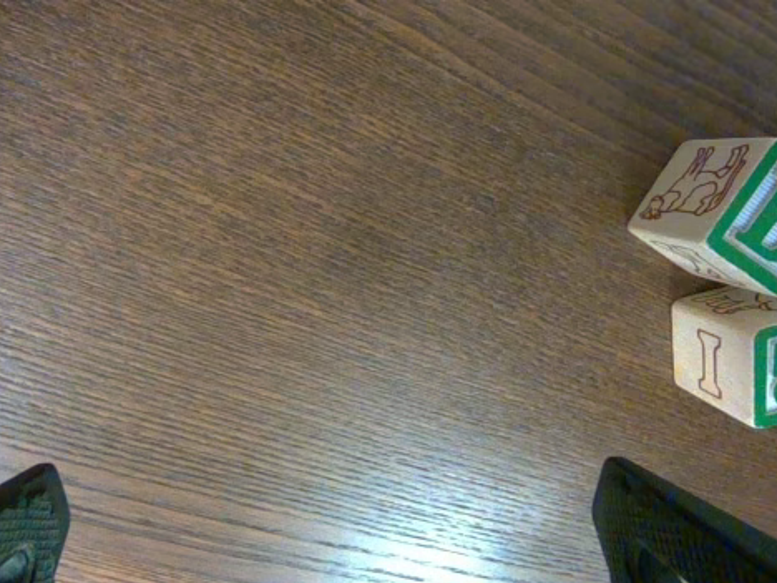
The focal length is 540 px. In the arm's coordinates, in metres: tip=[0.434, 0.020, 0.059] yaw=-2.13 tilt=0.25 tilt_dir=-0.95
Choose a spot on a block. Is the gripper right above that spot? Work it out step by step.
Block: pixel (744, 208)
Where the gripper would land: (311, 364)
Offset right in the picture: about 0.103 m
Offset up in the picture: about 0.048 m
Picture right, in the arm's axes = (cos(yaw), sin(yaw)) = (cos(-2.13), sin(-2.13)) = (-0.531, -0.848)
Picture up, in the arm's axes = (-sin(yaw), cos(yaw)) = (0.848, -0.531)
Move = offset right * picture right + offset up * picture up = 0.103 * (-0.531, -0.848) + 0.048 * (0.848, -0.531) = (-0.014, -0.113) m
Goal = tip + move = (0.434, 0.020) + (-0.014, -0.113) = (0.420, -0.093) m
Length of the move = sqrt((-0.014)^2 + (-0.113)^2) = 0.114 m
Lined up (within 0.02 m)? 0.114 >= 0.02, so no
